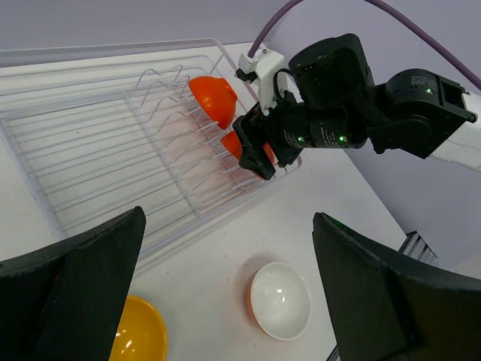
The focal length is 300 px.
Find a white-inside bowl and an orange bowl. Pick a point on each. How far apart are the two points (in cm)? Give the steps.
White-inside bowl: at (279, 291), depth: about 51.7 cm
Orange bowl: at (213, 93), depth: about 51.7 cm
Difference across the image: about 36.8 cm
Depth difference = 51.7 - 51.7 = 0.0 cm
Total distance = sqrt(difference across the image^2 + depth difference^2) = sqrt(36.8^2 + 0.0^2) = 36.8 cm
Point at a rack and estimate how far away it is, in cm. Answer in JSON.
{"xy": [107, 135], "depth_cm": 50.0}
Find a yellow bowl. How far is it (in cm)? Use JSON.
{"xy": [140, 340], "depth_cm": 36.3}
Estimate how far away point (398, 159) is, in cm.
77.9
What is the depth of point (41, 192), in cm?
41.2
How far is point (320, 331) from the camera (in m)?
0.532
